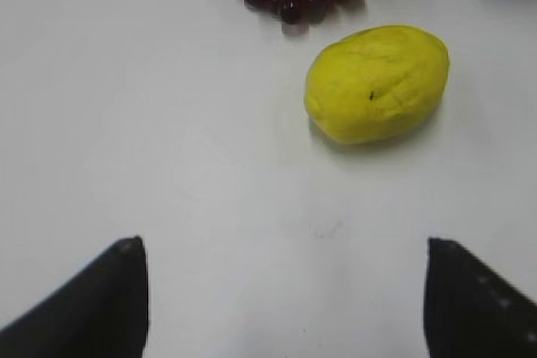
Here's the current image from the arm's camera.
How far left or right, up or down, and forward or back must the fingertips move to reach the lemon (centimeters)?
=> right by 5; up by 0; forward by 15
